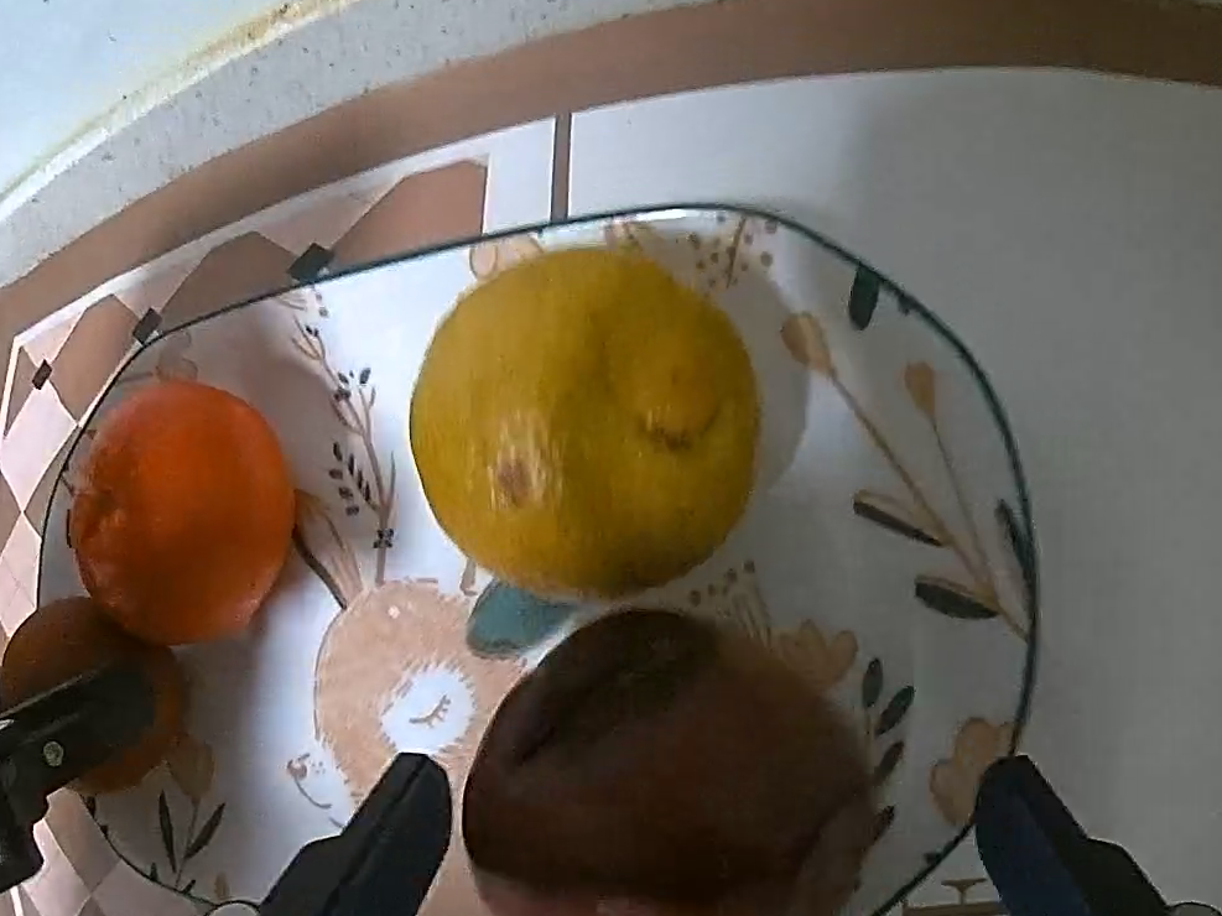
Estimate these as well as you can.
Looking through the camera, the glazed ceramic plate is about 152 millimeters away.
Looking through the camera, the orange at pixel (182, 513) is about 138 millimeters away.
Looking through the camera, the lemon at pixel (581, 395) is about 109 millimeters away.
